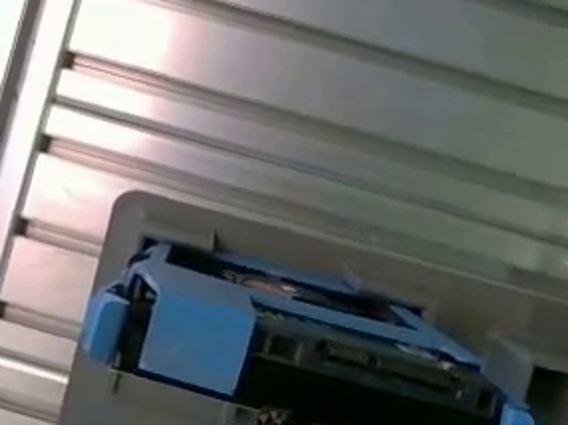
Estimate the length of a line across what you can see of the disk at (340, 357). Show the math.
Physical size ≈ 11.4 cm
Endpoints: (97, 293), (529, 407)
Apparent size = √((529 − 97)² + (407 − 293)²) = 447 px
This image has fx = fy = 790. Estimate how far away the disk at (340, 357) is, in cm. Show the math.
Distance from the camera = focal length × physical size / apparent size = 790 × 11.4 / 447 = 20.1 cm
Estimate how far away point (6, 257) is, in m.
0.364
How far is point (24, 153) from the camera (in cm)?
36.1
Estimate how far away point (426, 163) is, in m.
0.357
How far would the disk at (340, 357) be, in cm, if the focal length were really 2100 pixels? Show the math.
Distance from the camera = focal length × physical size / apparent size = 2100 × 11.4 / 447 = 53.6 cm
